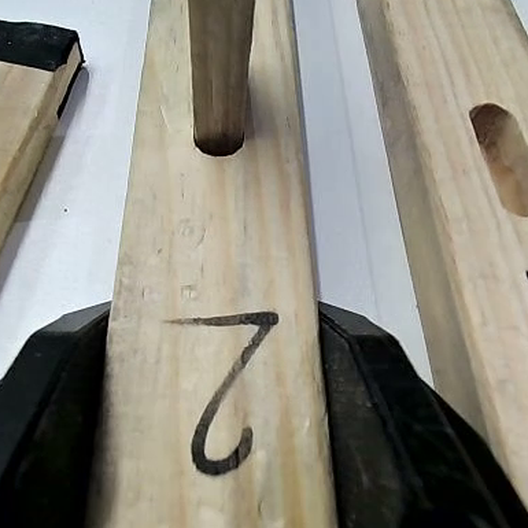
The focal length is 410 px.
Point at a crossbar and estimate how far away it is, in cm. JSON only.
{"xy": [226, 17], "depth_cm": 7.1}
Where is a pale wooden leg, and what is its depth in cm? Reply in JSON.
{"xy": [209, 262], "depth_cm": 8.7}
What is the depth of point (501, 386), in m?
0.075
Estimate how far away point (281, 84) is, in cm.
10.7
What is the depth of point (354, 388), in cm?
6.8
